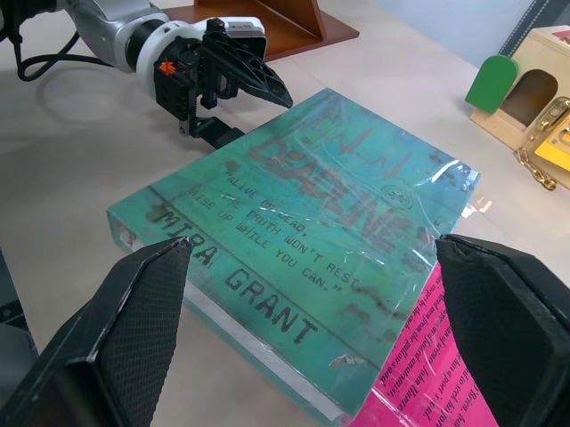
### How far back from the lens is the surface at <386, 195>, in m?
0.253 m

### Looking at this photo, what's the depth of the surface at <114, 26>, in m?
0.267 m

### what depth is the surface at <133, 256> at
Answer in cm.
7.9 cm

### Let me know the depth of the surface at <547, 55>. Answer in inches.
15.3 in

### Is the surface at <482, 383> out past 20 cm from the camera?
nope

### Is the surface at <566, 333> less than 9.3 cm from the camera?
yep

